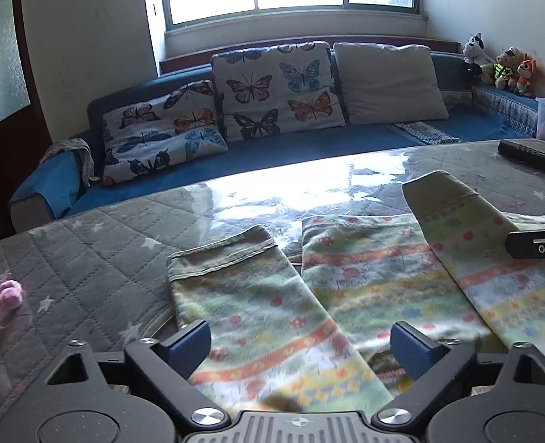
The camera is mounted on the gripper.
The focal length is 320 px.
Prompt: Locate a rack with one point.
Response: Not visible.

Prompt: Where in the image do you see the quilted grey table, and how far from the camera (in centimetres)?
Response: [97, 254], 33cm

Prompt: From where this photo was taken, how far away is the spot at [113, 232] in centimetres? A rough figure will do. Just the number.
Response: 36

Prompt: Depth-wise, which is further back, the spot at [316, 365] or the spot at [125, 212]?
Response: spot at [125, 212]

